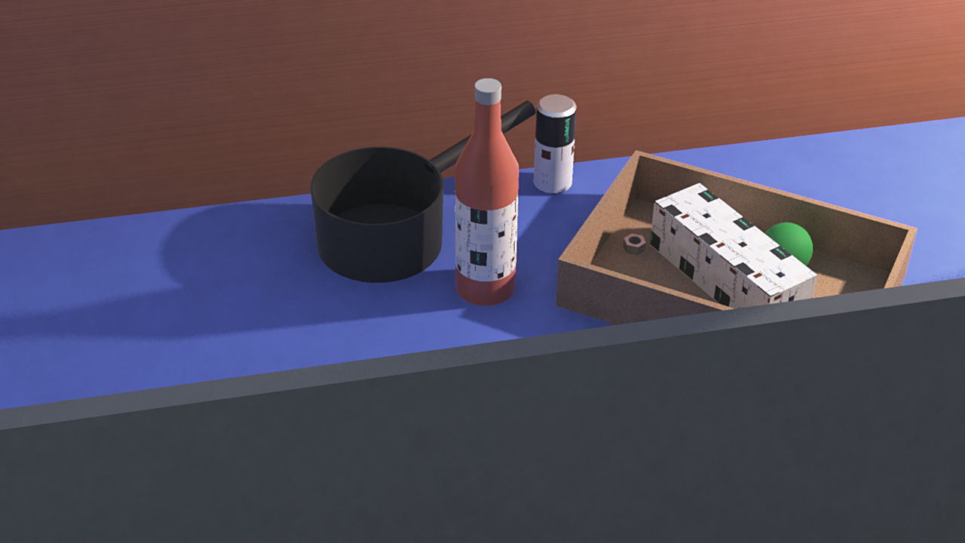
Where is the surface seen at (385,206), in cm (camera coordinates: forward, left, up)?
(199.6, 13.1, 8.8)

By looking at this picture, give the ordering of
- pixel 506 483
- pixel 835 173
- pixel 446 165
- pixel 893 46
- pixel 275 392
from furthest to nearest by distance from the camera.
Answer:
pixel 893 46 > pixel 835 173 > pixel 446 165 > pixel 506 483 > pixel 275 392

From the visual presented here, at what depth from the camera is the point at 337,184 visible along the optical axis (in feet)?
6.401

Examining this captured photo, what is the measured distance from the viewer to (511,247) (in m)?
1.808

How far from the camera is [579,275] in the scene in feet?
5.905

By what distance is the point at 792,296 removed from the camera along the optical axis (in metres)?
1.778

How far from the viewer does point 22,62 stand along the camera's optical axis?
196.9cm

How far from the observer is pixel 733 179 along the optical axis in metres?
1.930

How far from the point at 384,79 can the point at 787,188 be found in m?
0.588

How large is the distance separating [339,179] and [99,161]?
38.4 cm

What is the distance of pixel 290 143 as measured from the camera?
2.139 metres

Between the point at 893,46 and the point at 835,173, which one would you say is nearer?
the point at 835,173

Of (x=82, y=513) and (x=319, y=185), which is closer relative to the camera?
(x=82, y=513)

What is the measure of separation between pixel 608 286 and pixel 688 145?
57.7 centimetres

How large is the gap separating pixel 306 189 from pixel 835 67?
83.0 cm

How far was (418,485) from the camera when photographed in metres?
1.108

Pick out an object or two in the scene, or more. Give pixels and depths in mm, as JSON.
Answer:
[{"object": "box", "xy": [726, 252], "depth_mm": 1812}, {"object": "nut", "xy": [634, 243], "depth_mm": 1938}]

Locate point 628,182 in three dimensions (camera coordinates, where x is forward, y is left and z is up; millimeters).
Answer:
(1960, -194, 118)
